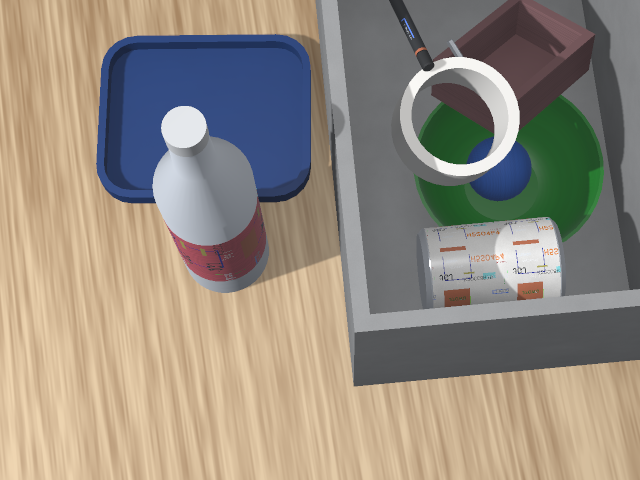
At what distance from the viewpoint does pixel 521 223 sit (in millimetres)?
999

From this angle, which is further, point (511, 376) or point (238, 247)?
point (511, 376)

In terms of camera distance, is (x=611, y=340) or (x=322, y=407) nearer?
(x=611, y=340)

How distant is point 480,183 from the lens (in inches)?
42.59

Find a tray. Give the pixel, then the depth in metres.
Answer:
(519, 57), 1.108 metres

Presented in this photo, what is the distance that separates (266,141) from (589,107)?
0.296 m

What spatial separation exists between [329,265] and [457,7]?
277 millimetres

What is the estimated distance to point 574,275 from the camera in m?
1.103

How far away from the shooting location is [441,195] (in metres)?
1.110

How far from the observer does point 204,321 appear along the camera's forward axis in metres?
1.102

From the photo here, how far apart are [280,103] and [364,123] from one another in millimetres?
80

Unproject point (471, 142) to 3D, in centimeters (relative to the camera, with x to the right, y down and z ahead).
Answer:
(13.6, -8.8, 113.1)

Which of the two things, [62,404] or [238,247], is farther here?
[62,404]

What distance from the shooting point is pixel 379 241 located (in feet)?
3.661

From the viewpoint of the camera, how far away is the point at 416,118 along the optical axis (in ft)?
3.767

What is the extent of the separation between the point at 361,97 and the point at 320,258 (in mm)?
157

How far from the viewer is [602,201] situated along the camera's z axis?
1.122m

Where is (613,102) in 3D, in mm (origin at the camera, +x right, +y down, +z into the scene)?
(255, -120, 1093)
